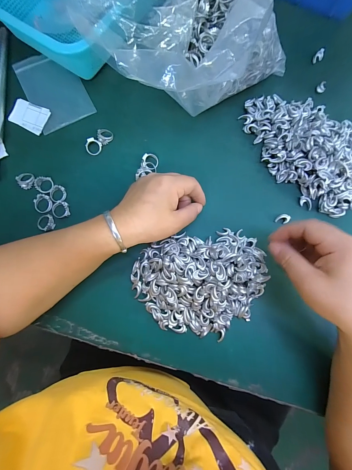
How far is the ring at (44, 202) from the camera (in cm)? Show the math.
Opposite edges: (43, 193), (43, 213)
Physical size ≈ 2.6 cm
Size in pixels = 213 - 193 = 20 px
Focal length ≈ 220 px
Distance = focal length * physical size / size in pixels = 220 * 2.6 / 20 = 28.6 cm
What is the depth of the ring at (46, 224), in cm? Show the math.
Opposite edges: (37, 224), (55, 224)
Physical size ≈ 2.4 cm
Size in pixels = 55 - 37 = 18 px
Distance = focal length * physical size / size in pixels = 220 * 2.4 / 18 = 29.3 cm
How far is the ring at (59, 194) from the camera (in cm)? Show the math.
Opposite edges: (49, 193), (66, 193)
Physical size ≈ 2.3 cm
Size in pixels = 66 - 49 = 17 px
Distance = focal length * physical size / size in pixels = 220 * 2.3 / 17 = 29.8 cm
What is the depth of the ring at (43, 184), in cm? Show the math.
Opposite edges: (33, 184), (54, 184)
Physical size ≈ 2.7 cm
Size in pixels = 54 - 33 = 21 px
Distance = focal length * physical size / size in pixels = 220 * 2.7 / 21 = 28.3 cm
